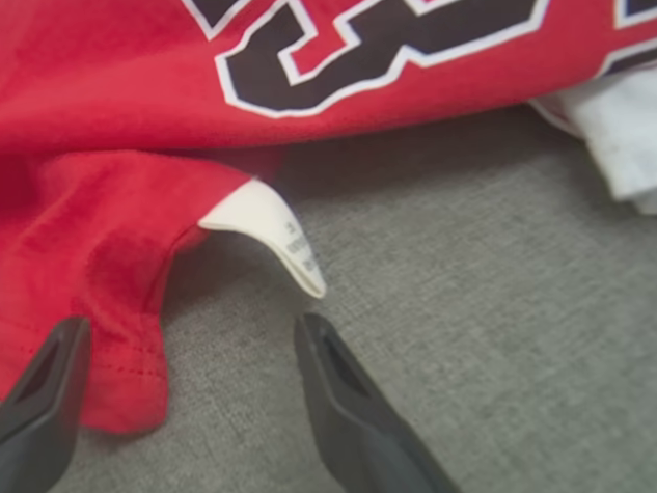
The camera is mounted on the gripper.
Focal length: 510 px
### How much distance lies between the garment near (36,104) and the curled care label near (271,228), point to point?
6.7 cm

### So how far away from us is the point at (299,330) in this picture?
9.8 cm

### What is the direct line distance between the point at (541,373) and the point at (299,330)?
5.0 cm

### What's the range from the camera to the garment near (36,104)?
11.3 cm

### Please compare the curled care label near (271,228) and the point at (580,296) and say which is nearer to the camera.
The curled care label near (271,228)

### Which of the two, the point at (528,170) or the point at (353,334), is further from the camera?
The point at (528,170)

